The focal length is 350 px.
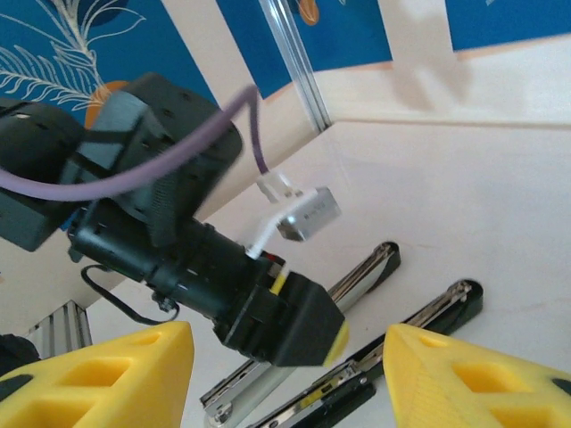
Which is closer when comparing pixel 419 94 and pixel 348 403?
pixel 348 403

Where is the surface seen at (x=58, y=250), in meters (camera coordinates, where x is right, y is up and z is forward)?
(-0.444, -0.071, 0.685)

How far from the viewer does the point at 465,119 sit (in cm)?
62.4

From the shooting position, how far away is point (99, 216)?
0.660ft

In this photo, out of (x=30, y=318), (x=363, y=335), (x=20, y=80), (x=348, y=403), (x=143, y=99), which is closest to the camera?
(x=143, y=99)

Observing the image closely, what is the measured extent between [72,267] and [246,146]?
46.2 centimetres

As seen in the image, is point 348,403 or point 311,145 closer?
point 348,403

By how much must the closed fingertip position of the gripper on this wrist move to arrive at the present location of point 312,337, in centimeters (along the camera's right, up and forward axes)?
(1.8, -4.8, 13.8)

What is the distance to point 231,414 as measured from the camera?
35.4cm

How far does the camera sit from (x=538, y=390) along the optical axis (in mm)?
59

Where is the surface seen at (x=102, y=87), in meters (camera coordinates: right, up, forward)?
(-0.347, 0.242, 0.665)

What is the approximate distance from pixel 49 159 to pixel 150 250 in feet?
0.248

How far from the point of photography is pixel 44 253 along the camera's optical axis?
673 millimetres

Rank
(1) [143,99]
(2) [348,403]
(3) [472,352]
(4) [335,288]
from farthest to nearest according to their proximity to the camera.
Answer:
(4) [335,288]
(2) [348,403]
(1) [143,99]
(3) [472,352]

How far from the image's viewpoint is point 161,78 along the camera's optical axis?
18.6 centimetres

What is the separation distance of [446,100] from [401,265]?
0.374m

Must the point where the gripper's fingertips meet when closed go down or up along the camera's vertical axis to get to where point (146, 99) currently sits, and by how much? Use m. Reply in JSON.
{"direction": "up", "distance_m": 0.088}

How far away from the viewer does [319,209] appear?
0.847 ft

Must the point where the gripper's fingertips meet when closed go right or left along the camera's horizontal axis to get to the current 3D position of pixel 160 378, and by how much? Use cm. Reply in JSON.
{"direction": "left", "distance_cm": 2.7}

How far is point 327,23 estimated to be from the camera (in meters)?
0.744

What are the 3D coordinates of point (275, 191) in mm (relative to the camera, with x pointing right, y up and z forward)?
(-7, 18, 281)

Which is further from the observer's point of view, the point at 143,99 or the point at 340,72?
the point at 340,72

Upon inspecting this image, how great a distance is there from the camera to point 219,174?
0.603ft

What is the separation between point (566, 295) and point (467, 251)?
3.98 inches

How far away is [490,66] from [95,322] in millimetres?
783

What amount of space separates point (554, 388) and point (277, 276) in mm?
180

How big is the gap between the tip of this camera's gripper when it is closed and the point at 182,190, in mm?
113
